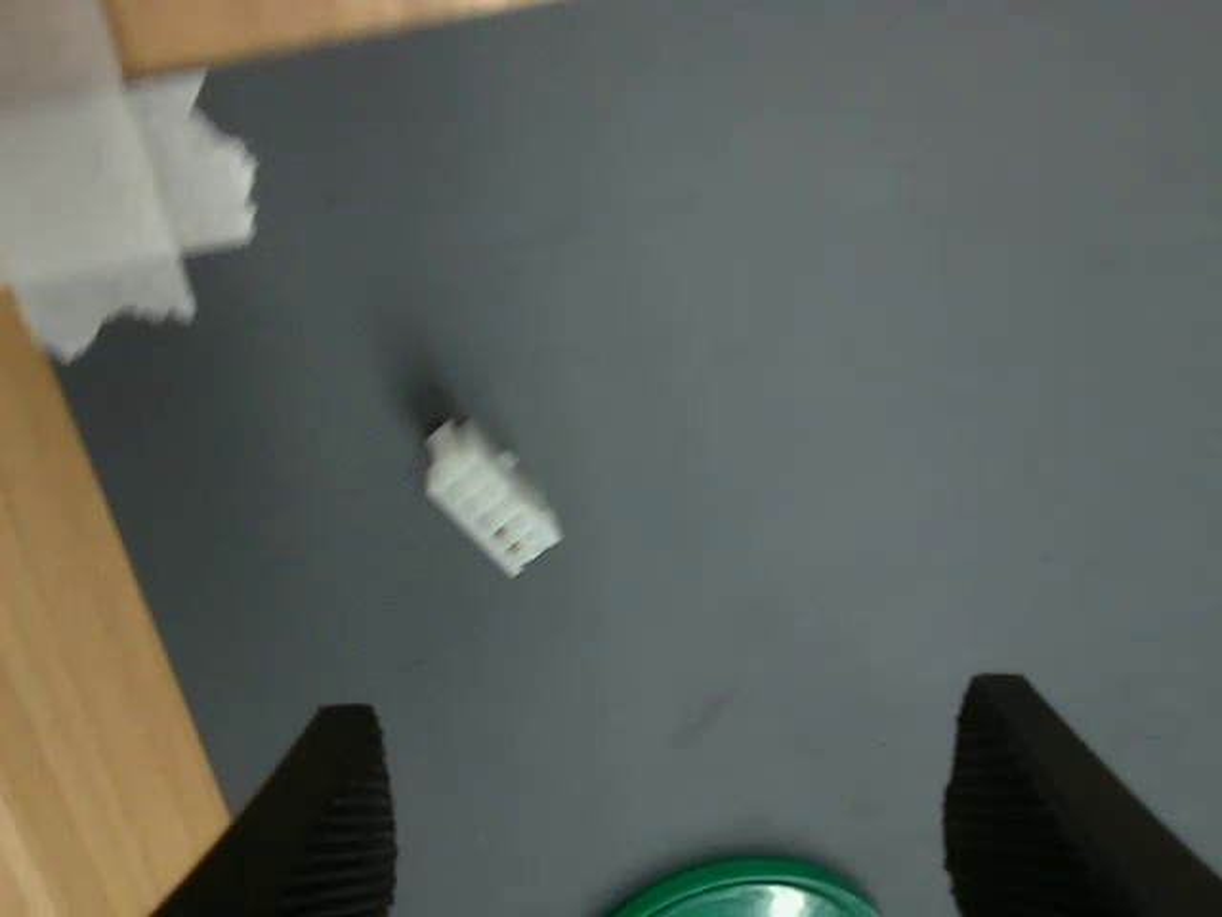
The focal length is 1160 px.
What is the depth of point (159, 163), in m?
0.208
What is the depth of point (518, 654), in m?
0.254
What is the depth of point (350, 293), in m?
0.221
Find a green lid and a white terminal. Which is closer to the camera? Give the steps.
Green lid: pixel (736, 887), depth ~ 13.8 cm
White terminal: pixel (478, 486), depth ~ 21.3 cm
Compare the depths: 13.8 < 21.3
Closer to the camera: green lid
